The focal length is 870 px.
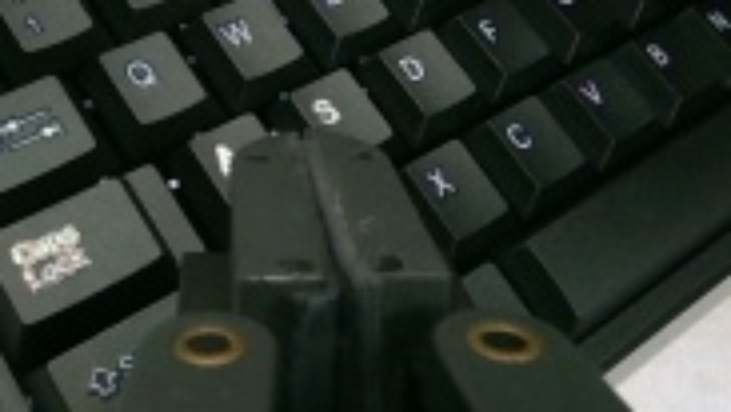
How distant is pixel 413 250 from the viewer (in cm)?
8.1

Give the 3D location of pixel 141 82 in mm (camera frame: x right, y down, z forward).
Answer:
(-34, -19, 129)

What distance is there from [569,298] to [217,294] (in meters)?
0.074

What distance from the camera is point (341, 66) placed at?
0.488 feet

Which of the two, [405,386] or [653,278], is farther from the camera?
[653,278]

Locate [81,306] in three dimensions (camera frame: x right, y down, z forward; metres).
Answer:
(-0.038, 0.014, 0.114)

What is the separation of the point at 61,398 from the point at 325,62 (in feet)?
0.231

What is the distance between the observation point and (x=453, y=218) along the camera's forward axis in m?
0.138

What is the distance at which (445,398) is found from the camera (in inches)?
2.68

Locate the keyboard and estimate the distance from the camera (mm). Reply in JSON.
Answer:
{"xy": [425, 46], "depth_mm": 151}

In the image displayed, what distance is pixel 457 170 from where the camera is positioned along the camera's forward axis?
0.468 feet

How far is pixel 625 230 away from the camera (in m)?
0.151

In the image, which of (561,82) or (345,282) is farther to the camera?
(561,82)

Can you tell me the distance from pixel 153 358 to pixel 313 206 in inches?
1.06

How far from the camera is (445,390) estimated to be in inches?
2.68

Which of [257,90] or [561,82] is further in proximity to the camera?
[561,82]

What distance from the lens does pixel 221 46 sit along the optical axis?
0.136 m

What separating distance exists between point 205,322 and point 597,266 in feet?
0.292
